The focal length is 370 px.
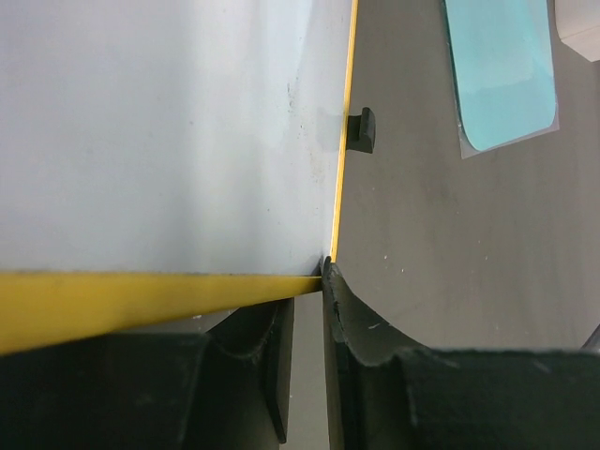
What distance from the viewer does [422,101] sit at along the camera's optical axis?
0.877 feet

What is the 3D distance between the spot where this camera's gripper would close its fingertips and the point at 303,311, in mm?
52

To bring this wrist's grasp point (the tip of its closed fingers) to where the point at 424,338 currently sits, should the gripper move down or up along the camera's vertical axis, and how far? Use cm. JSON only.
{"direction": "down", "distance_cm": 6.4}

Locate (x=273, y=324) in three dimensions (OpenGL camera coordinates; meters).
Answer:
(-0.008, -0.024, -0.088)

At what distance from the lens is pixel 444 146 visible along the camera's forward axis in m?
0.29

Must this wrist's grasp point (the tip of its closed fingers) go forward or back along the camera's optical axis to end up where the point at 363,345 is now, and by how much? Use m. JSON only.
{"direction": "back", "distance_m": 0.077}

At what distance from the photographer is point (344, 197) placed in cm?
21.5

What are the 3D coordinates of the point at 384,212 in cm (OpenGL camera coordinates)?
(5.2, 0.9, -23.8)

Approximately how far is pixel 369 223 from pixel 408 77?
0.11 meters

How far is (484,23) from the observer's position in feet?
1.09

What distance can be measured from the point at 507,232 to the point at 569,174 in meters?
0.23

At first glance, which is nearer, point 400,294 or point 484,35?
point 400,294

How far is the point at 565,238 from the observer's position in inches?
19.27

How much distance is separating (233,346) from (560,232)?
1.749ft

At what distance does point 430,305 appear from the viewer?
27.3 cm

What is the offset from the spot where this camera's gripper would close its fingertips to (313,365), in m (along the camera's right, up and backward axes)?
(0.004, -0.057, -0.050)

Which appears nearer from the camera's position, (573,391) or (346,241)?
(573,391)

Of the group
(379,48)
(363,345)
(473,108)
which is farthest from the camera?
(473,108)

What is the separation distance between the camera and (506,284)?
0.36 meters

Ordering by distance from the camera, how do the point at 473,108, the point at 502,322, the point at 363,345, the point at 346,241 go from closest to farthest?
the point at 363,345
the point at 346,241
the point at 473,108
the point at 502,322

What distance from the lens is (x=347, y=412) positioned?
0.06 metres

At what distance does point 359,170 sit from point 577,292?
49.0 centimetres

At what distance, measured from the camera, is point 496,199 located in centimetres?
34.9

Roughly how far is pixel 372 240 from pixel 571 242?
0.43m

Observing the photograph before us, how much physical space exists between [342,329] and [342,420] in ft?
0.08

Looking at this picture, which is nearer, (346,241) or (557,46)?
(346,241)

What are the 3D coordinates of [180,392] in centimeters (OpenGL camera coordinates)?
(-1.1, -1.5, -3.2)
